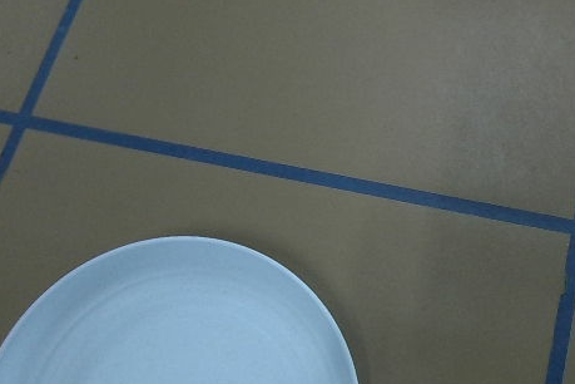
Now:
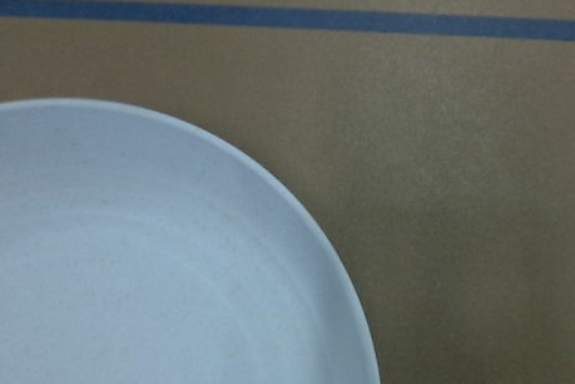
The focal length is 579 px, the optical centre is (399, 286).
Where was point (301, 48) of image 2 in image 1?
[350, 205]
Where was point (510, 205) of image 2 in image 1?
[458, 326]
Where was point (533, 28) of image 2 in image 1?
[494, 211]
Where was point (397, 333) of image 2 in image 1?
out of view
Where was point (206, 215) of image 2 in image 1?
[281, 310]
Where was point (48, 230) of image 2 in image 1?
[192, 304]
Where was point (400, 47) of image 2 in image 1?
[410, 213]
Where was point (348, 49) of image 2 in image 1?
[378, 210]
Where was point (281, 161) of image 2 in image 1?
[328, 277]
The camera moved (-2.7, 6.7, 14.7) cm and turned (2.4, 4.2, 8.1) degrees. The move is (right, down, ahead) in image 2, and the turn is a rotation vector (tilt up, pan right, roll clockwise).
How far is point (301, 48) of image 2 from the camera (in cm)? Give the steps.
Match in image 1: (350, 205)
Lens distortion: small
Corrected for the turn = (350, 205) rotated by (-2.4, -4.2, -8.1) degrees = (298, 240)
Shift in y = 240 - 48 = 192 px
Pixels from centre = 240 - 286 = -46 px
Depth = (focal length * move down - pixels from centre * move ahead) / shift = (579 * 6.7 - (-46) * 14.7) / 192 = (3879.3 - (-676.2)) / 192 = 4555.5 / 192 = 23.7 cm
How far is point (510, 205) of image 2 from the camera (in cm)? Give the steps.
Match in image 1: (458, 326)
Lens distortion: small
Corrected for the turn = (458, 326) rotated by (-2.4, -4.2, -8.1) degrees = (422, 344)
Shift in y = 344 - 205 = 139 px
Pixels from centre = 344 - 286 = 58 px
Depth = (focal length * move down - pixels from centre * move ahead) / shift = (579 * 6.7 - 58 * 14.7) / 139 = (3879.3 - 852.6) / 139 = 3026.7 / 139 = 21.8 cm
